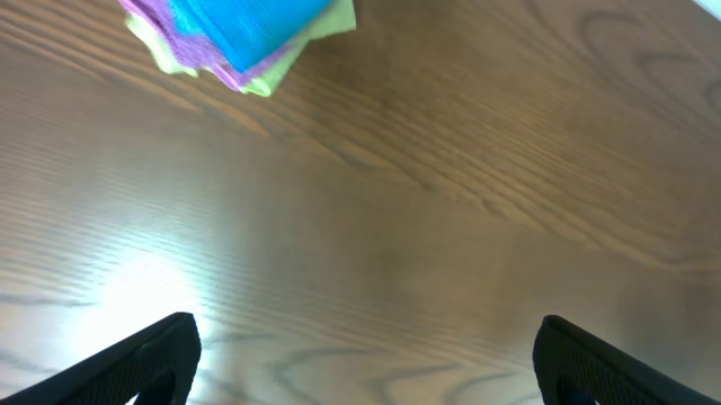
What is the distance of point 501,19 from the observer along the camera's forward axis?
0.392 meters

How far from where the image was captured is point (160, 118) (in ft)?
1.010

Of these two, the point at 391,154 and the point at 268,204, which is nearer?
the point at 268,204

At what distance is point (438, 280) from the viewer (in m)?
0.408

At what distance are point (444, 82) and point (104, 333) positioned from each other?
39.8cm

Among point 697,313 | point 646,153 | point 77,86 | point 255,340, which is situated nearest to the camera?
point 77,86

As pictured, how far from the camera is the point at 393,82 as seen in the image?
0.365m

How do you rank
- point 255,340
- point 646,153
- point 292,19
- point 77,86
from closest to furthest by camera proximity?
point 292,19
point 77,86
point 255,340
point 646,153

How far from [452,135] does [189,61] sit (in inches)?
10.30

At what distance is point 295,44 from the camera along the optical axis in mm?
295

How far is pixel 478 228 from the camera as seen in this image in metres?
0.415

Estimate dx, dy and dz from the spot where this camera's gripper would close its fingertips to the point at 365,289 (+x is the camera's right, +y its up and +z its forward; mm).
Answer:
(3, -57, 288)

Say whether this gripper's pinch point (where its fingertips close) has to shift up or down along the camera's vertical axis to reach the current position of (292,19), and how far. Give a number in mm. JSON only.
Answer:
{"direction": "up", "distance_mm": 147}

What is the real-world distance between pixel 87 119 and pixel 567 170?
0.495 meters

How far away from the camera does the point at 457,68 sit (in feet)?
1.258

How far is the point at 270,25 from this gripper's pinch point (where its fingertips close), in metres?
0.197

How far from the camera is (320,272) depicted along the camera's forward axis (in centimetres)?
36.7

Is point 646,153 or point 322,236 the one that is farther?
point 646,153

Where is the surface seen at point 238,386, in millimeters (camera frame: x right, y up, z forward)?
(-123, -180, 356)

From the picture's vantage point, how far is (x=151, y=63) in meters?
0.301

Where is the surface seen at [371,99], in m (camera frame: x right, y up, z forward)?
(0.008, 0.102, 0.360)

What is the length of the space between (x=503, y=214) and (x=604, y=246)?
0.170 metres

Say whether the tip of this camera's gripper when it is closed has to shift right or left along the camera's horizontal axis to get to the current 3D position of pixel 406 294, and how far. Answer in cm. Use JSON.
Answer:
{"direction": "right", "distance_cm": 4.7}

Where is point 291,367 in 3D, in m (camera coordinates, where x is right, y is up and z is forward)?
(-0.073, -0.167, 0.370)

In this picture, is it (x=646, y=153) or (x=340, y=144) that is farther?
(x=646, y=153)

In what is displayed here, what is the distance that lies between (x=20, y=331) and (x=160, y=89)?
0.229 meters

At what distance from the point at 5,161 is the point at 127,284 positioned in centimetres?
13.0
